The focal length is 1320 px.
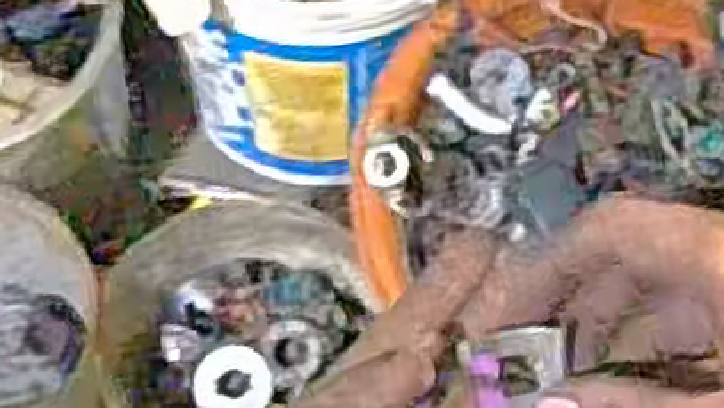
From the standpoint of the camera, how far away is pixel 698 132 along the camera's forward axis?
0.56 m

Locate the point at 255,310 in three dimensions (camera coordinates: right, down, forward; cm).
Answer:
(-5.4, 5.4, 69.0)

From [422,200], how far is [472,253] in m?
0.20

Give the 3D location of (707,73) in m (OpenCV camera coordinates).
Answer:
(0.154, -0.058, 0.581)

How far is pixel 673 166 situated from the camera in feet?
1.80

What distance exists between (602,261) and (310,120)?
0.38m

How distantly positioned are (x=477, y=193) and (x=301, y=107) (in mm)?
150

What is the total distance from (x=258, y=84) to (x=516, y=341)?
36.6 centimetres

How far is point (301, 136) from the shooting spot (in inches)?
28.97

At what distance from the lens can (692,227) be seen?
0.34m

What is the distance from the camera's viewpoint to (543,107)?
0.61 metres

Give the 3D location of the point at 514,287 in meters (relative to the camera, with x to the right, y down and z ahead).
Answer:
(0.046, 0.025, 0.400)

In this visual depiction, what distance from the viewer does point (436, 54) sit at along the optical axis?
0.64 meters

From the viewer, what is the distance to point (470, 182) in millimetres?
611

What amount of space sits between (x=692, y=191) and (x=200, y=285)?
10.60 inches

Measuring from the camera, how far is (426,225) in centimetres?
60.7

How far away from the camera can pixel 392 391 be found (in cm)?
36.1
